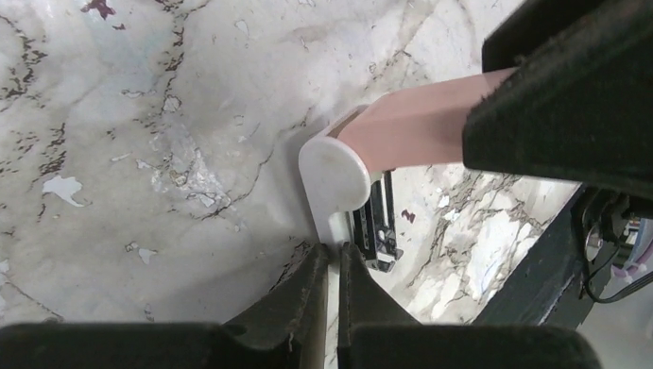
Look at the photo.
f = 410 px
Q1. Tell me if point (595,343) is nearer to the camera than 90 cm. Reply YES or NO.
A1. YES.

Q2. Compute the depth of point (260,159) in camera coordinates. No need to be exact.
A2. Point (260,159) sits about 14 cm away.

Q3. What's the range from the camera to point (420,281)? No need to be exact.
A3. 20 cm.

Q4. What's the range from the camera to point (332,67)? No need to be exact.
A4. 15 cm.

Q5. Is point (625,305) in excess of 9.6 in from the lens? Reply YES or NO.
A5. YES.

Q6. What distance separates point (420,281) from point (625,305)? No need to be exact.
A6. They're about 35 cm apart.

